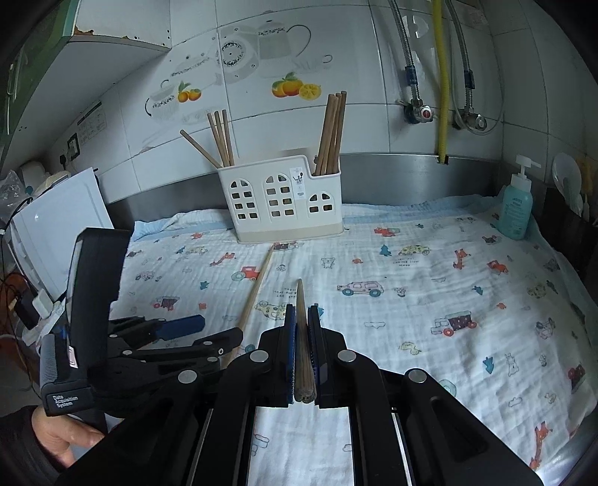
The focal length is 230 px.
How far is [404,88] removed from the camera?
34.5 centimetres

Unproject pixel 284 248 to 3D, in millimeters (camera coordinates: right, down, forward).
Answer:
(-22, -10, 372)

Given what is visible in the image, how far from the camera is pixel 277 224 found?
0.377 meters

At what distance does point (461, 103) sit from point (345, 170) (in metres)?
0.319

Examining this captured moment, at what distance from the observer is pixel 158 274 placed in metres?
0.360

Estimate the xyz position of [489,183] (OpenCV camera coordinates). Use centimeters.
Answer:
(47.0, -17.4, 39.8)

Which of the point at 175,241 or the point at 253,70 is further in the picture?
the point at 175,241

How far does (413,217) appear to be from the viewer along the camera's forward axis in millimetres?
406

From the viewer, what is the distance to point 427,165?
407 millimetres

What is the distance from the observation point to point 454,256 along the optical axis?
0.940 ft

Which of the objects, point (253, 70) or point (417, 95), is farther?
point (253, 70)

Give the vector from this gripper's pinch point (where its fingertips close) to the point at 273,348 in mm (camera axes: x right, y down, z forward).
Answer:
(-11, 2, -41)

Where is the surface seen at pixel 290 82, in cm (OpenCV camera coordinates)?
(-1.6, -34.9, 37.1)

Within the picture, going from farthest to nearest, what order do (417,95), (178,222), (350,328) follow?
1. (178,222)
2. (417,95)
3. (350,328)

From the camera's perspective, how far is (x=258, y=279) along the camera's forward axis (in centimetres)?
31.0

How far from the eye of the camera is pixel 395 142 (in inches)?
16.44

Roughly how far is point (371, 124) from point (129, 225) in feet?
2.378

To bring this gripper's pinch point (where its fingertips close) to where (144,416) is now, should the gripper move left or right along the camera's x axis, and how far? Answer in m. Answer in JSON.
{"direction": "left", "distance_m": 0.047}

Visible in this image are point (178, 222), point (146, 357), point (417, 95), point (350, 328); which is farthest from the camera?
point (178, 222)

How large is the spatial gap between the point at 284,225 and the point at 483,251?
33.6 centimetres

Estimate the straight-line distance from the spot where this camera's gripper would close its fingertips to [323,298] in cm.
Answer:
14.1

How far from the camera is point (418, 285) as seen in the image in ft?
0.845

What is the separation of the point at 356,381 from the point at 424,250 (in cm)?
30.3

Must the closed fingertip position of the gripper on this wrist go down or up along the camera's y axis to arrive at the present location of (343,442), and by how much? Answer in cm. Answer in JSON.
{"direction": "down", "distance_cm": 10.6}

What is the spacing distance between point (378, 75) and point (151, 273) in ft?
1.937

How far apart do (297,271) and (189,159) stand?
401 millimetres

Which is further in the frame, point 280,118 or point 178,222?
point 178,222
